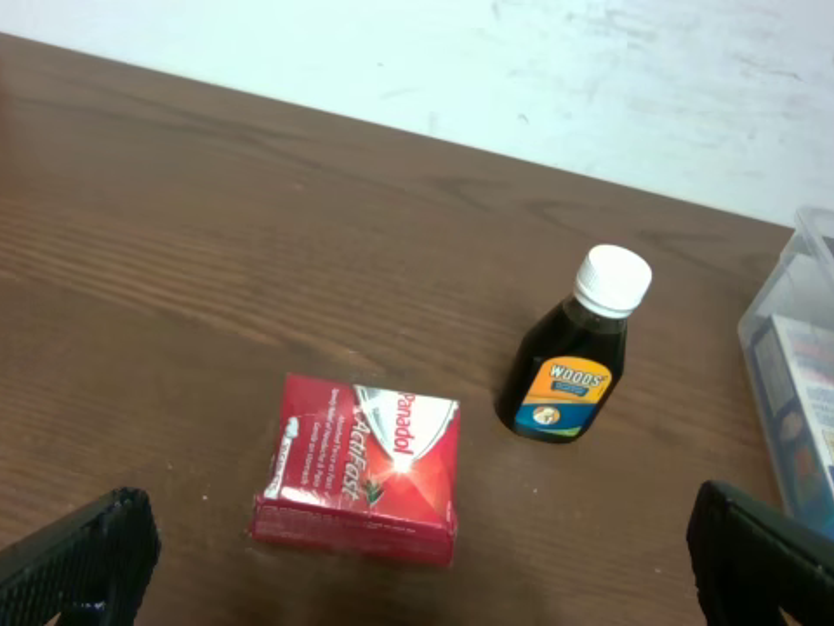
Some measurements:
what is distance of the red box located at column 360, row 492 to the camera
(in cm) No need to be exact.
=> 23 centimeters
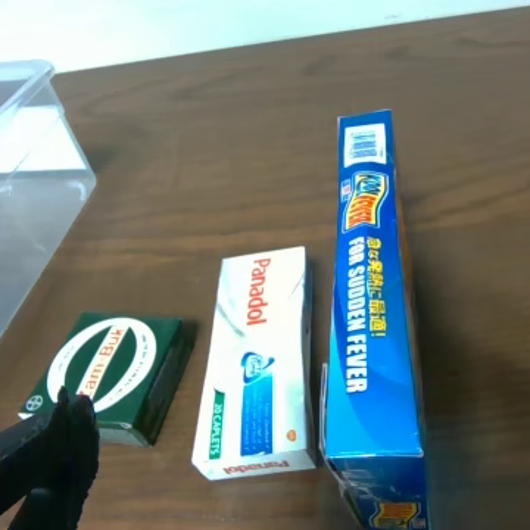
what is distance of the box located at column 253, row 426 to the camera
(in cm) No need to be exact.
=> 21 centimeters
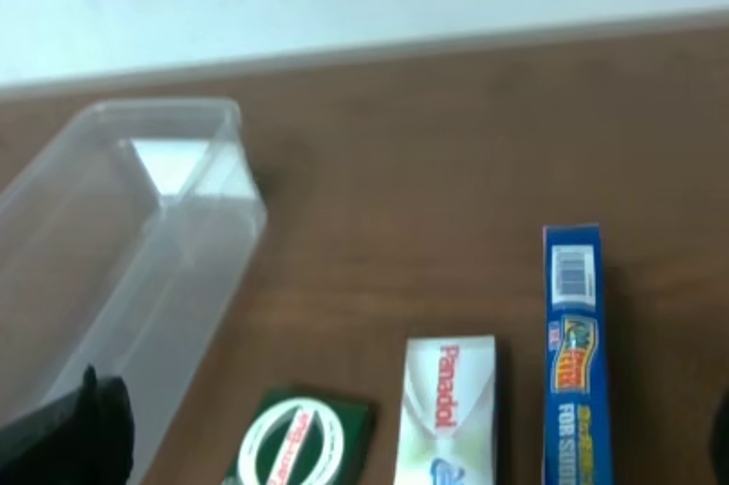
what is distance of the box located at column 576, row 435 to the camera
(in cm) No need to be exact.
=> 21 centimeters
